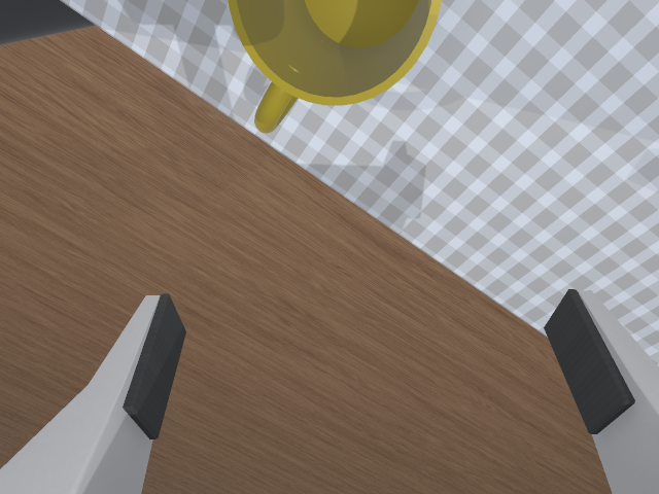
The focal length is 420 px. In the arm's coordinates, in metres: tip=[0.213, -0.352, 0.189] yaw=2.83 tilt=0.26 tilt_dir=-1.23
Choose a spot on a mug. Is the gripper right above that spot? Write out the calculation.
Mug: at (331, 48)
Where the gripper would land: (389, 114)
Offset right in the picture ≈ -0.032 m
Offset up in the picture ≈ 0.040 m
Picture right, in the arm's axes = (cos(yaw), sin(yaw)) = (cos(2.83), sin(2.83)) = (-0.952, 0.307)
Picture up, in the arm's axes = (-sin(yaw), cos(yaw)) = (-0.307, -0.952)
Move = offset right × picture right + offset up × picture up = -0.032 × (-0.952, 0.307) + 0.040 × (-0.307, -0.952) = (0.018, -0.048) m
Goal = tip + move = (0.213, -0.352) + (0.018, -0.048) = (0.231, -0.400) m
Length of the move = √(0.018² + (-0.048)²) = 0.051 m
Lined up (within 0.02 m)? 0.051 ≥ 0.02, so no
